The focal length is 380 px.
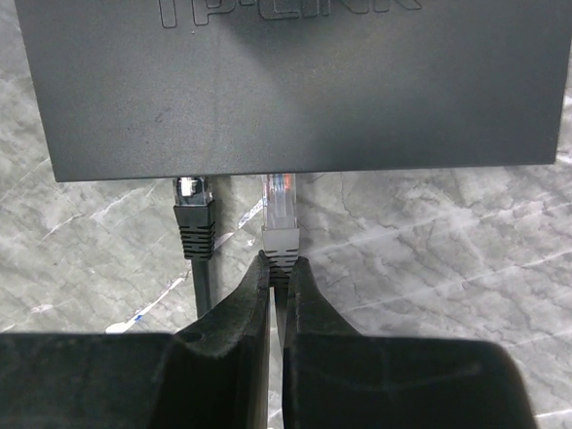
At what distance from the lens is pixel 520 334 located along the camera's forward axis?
0.503 ft

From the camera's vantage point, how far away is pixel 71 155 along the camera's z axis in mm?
126

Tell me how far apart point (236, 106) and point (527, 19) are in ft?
0.275

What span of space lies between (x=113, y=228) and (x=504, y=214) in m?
0.155

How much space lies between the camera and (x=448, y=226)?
14.4 centimetres

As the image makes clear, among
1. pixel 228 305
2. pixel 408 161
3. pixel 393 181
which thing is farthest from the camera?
pixel 393 181

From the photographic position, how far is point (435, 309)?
0.507 feet

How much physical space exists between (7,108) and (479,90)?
0.556ft

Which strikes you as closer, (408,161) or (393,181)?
(408,161)

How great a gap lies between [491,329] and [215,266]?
117mm

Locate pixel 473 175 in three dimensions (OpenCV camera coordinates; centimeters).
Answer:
(6.8, -1.4, 13.8)

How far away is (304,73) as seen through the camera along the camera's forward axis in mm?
111

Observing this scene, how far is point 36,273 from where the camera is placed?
0.560ft

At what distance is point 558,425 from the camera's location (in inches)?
6.42

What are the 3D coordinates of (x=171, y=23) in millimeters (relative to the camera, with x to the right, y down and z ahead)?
(-33, -55, 111)

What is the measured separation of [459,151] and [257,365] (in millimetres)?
84

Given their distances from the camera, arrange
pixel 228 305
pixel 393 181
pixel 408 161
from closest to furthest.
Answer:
1. pixel 228 305
2. pixel 408 161
3. pixel 393 181

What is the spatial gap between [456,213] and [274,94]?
0.082 metres

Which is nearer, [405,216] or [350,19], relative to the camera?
[350,19]

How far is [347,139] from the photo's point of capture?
0.379ft

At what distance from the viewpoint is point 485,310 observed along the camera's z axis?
0.152m

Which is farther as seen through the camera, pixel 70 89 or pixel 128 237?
pixel 128 237

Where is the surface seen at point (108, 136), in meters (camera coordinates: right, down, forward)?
(-0.056, -0.025, 0.123)
